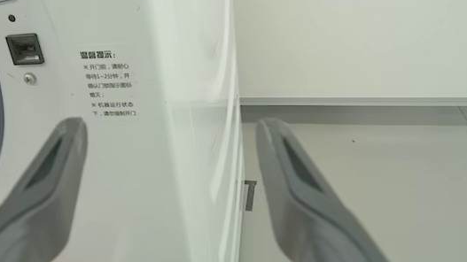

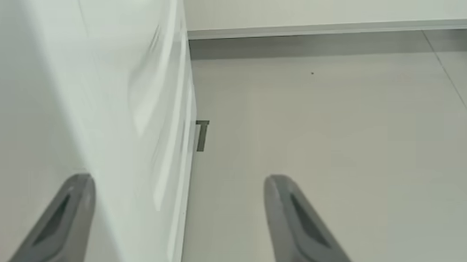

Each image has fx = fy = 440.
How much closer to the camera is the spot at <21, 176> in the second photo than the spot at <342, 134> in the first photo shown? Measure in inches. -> 31.9 inches
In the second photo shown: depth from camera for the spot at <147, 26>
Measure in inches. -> 17.0 inches
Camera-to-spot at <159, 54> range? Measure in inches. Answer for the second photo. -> 19.0 inches
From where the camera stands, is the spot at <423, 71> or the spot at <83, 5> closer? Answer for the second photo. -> the spot at <83, 5>
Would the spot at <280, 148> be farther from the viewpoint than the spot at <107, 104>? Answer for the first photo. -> no
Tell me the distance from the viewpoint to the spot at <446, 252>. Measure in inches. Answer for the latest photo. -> 23.9 inches
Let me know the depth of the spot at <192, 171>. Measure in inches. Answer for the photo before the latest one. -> 13.6 inches
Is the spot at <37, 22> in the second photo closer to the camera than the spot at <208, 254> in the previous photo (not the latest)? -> yes
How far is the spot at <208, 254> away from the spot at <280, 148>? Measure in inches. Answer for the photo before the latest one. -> 12.3 inches
